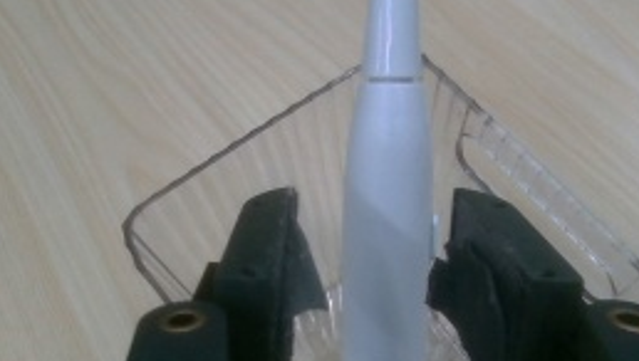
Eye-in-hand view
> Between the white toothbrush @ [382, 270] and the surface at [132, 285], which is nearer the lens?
The white toothbrush @ [382, 270].
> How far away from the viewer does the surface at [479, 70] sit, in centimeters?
29.6 centimeters.
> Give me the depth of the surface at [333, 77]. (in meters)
0.302 meters.
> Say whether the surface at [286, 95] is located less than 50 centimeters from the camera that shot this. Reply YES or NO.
YES.
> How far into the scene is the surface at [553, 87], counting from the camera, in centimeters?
28.6 centimeters.
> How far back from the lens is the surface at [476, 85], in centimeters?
29.1 centimeters.
